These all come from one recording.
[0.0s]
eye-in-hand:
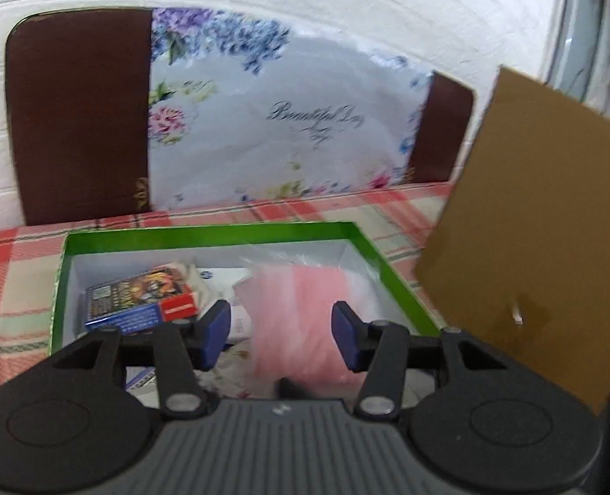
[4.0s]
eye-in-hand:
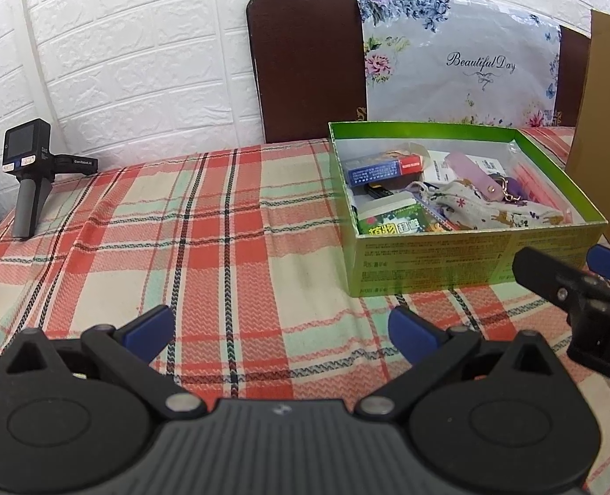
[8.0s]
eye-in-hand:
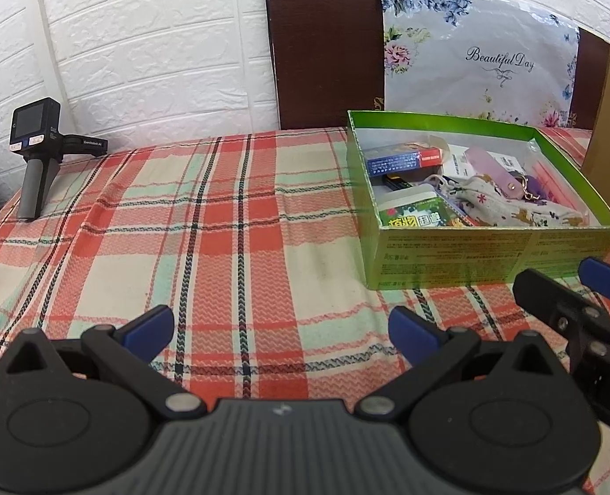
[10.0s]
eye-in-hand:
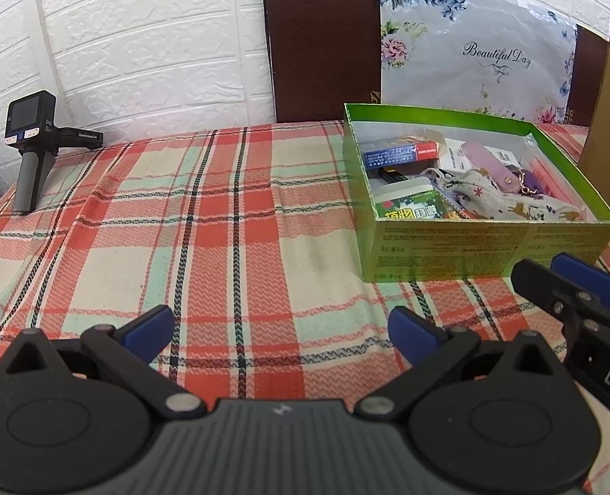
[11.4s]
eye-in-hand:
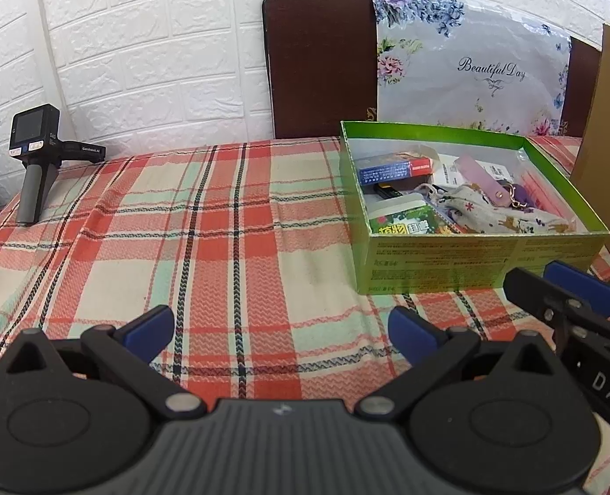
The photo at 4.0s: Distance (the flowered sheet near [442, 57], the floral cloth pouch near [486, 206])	0.342 m.
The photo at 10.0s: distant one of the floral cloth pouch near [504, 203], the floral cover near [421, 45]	The floral cover.
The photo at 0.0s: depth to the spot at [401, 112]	0.523 m.
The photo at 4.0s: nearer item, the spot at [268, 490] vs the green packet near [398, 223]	The spot at [268, 490].
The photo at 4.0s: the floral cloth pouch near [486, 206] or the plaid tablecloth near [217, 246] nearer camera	The floral cloth pouch.
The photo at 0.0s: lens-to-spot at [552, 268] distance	0.223 m.
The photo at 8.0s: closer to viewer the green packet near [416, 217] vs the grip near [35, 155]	The green packet.
